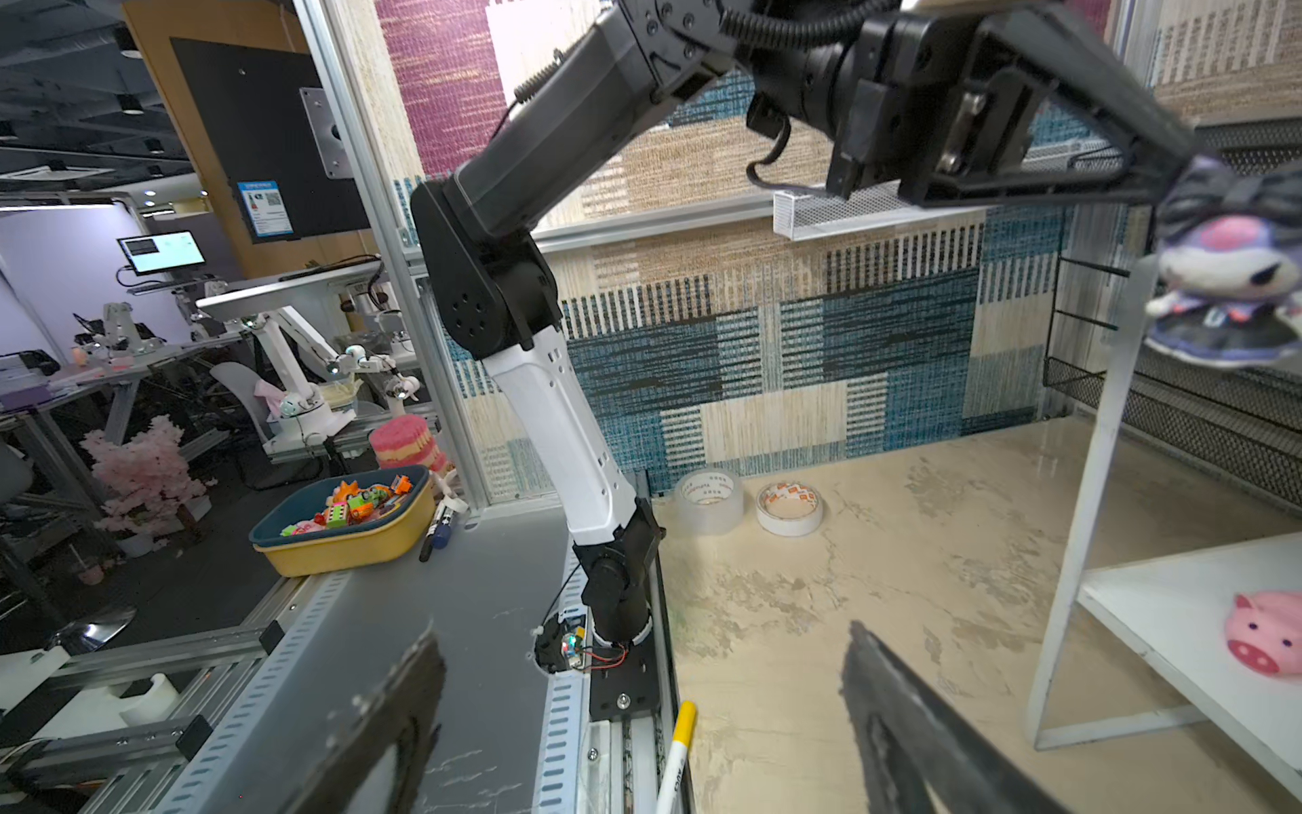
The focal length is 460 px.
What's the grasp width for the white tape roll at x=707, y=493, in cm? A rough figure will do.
Somewhere near 9 centimeters.

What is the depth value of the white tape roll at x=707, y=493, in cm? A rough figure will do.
68 centimeters or so.

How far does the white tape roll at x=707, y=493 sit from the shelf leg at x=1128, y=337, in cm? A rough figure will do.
roughly 50 centimeters

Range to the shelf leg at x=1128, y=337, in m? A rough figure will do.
Its depth is about 0.24 meters.

